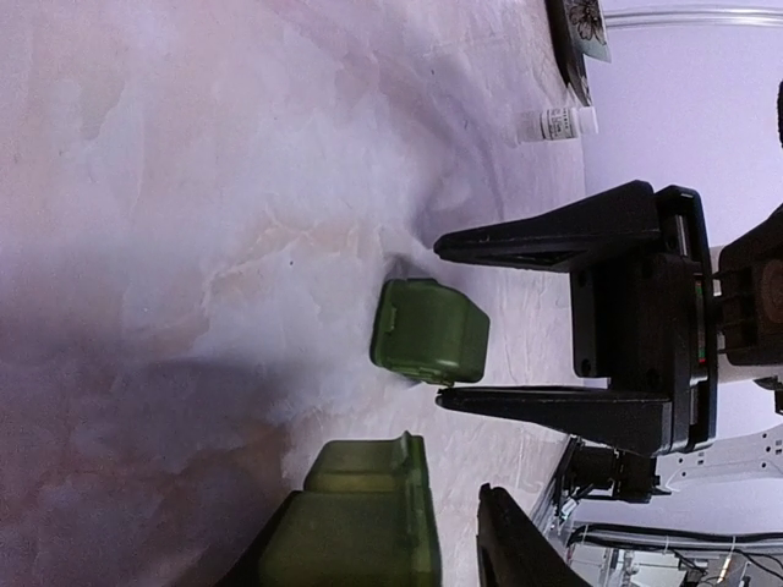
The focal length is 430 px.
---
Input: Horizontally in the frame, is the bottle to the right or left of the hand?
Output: right
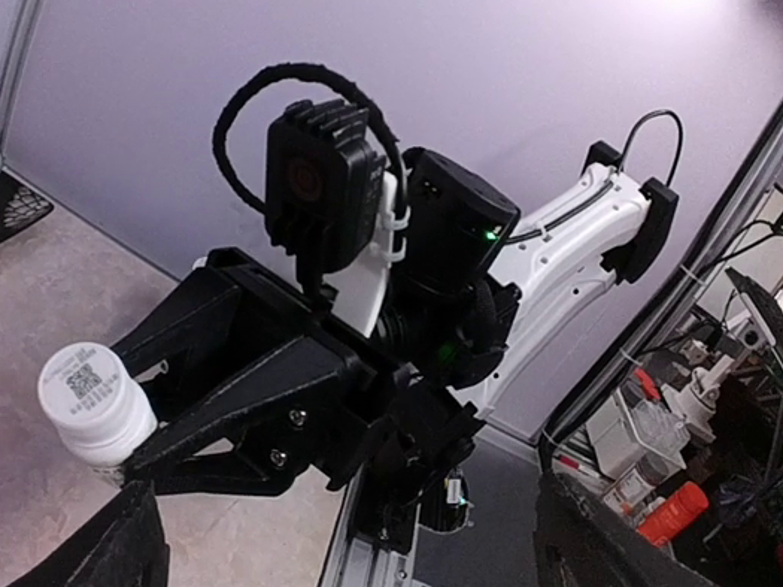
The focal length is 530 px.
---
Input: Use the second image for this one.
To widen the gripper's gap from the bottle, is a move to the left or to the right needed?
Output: right
